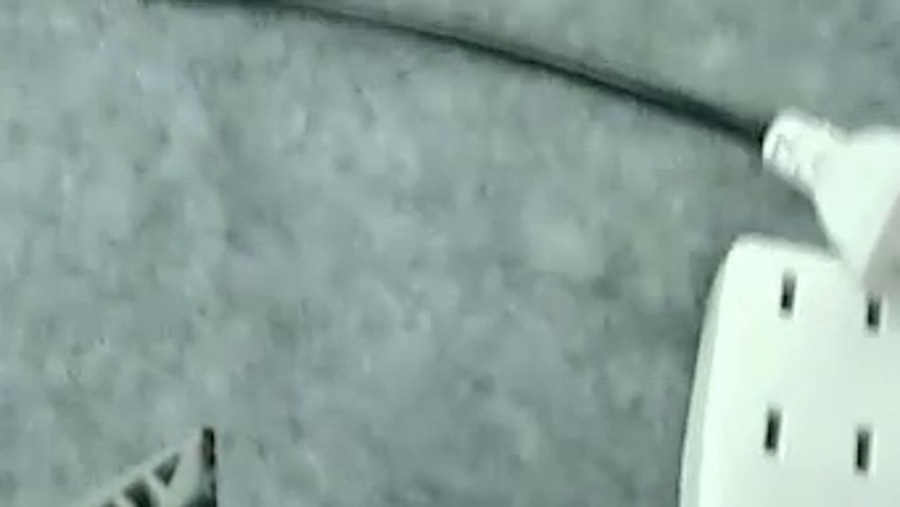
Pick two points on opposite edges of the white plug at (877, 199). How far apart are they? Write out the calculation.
Physical size: about 2.2 cm
Edges: (868, 285), (885, 127)
Size in the image = sqrt((885 - 868)^2 + (285 - 127)^2) = 159 px
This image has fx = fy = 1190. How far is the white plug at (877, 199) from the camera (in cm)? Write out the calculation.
Depth = focal length * physical size / size in the image = 1190 * 2.2 / 159 = 16.5 cm
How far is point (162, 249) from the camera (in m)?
0.21
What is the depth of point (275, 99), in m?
0.23
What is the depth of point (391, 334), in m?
0.20
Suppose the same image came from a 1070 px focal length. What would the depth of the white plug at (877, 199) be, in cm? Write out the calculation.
Depth = focal length * physical size / size in the image = 1070 * 2.2 / 159 = 14.8 cm
